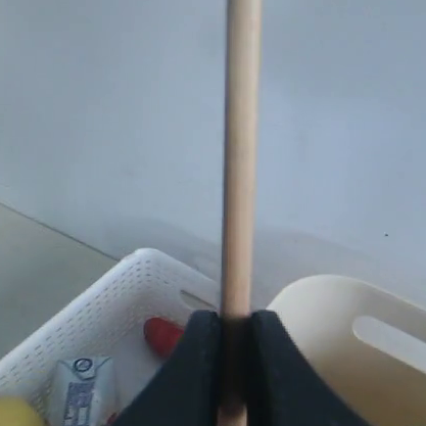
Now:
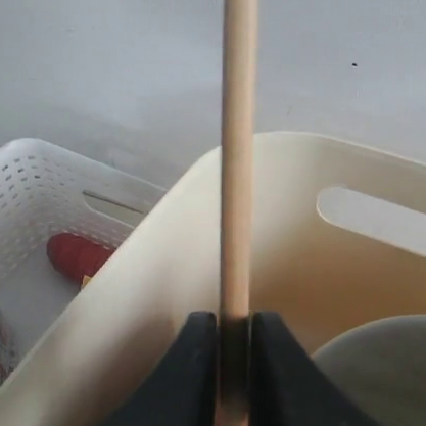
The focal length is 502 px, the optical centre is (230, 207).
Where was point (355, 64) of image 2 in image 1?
[387, 235]
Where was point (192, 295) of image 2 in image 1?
hidden
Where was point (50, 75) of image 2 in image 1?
[166, 204]
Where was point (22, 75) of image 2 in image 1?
[144, 200]
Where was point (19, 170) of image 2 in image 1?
[137, 269]
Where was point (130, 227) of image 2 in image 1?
hidden
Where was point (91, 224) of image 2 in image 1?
[180, 314]
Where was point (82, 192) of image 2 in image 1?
[179, 291]
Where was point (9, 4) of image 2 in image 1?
[150, 159]
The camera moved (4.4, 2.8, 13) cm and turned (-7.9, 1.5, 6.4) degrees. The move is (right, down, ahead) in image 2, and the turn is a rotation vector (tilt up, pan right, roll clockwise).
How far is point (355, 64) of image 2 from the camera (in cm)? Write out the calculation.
Same point in image 1: (387, 235)
Lens distortion: small
Corrected for the turn = (387, 235) rotated by (7.9, -1.5, -6.4) degrees = (372, 149)
Shift in y = 149 - 64 = 85 px
Pixels from centre = 149 - 207 = -58 px
Depth = (focal length * move down - pixels from centre * move ahead) / shift = (502 * 2.8 - (-58) * 13) / 85 = (1405.6 - (-754)) / 85 = 2159.6 / 85 = 25.4 cm
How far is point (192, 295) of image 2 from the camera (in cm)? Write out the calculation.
Same point in image 1: hidden, so can't triangulate
Depth ≈ 25.2 cm
